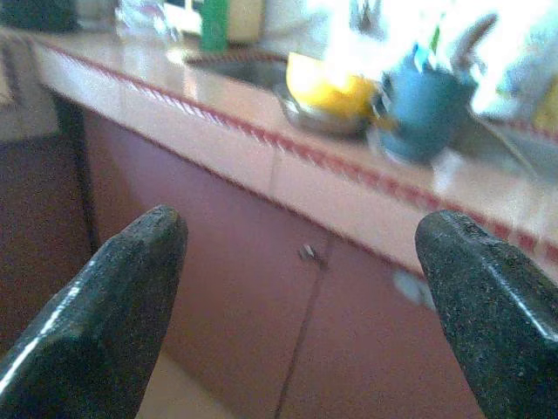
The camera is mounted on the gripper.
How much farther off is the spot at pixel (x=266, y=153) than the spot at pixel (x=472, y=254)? 32.0 cm
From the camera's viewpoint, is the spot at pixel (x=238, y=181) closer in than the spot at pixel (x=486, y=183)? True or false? False
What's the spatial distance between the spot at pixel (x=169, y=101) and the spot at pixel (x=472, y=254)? 44.9 cm
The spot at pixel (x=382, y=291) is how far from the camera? 43.6 cm
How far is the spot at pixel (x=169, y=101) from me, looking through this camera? 45.9 cm
